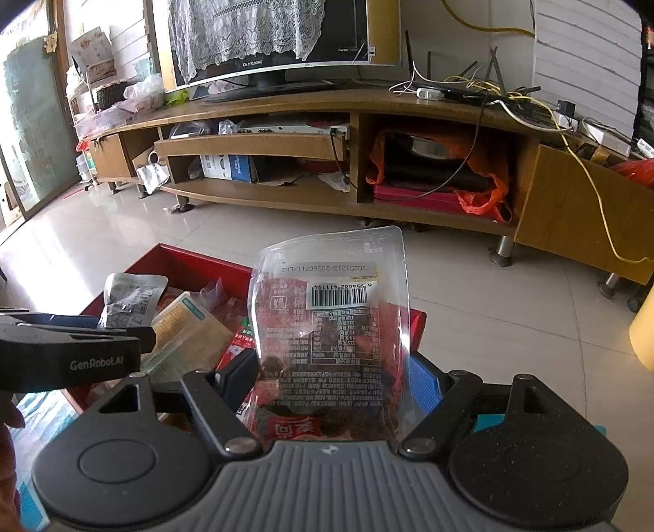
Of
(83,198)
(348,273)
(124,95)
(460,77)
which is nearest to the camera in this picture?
(348,273)

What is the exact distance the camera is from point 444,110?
520mm

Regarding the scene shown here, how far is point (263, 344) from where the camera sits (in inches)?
5.44

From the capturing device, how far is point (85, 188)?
62.53 inches

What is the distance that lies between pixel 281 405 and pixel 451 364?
1.653 feet

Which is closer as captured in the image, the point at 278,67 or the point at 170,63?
the point at 278,67

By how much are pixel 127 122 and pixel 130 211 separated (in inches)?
16.39

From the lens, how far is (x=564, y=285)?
66.3 cm

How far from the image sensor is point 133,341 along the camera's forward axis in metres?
0.129

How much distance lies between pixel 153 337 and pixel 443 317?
23.02 inches

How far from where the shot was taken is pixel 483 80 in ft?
2.046

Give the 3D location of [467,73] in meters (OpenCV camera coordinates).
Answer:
(0.418, -0.641, 0.694)

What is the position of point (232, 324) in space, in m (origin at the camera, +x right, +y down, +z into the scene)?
(-0.084, 0.034, 0.252)

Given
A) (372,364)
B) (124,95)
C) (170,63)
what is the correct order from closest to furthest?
(372,364) → (170,63) → (124,95)

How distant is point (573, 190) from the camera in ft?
1.498

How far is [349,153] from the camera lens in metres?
0.671

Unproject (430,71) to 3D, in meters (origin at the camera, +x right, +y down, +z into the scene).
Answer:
(0.309, -0.657, 0.740)

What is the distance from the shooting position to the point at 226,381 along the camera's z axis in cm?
10.0

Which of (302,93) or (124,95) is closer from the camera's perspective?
(302,93)

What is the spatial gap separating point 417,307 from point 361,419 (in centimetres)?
56.1

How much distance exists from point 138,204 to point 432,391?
4.938ft

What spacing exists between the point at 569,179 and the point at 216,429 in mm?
687

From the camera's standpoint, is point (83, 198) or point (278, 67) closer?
point (278, 67)
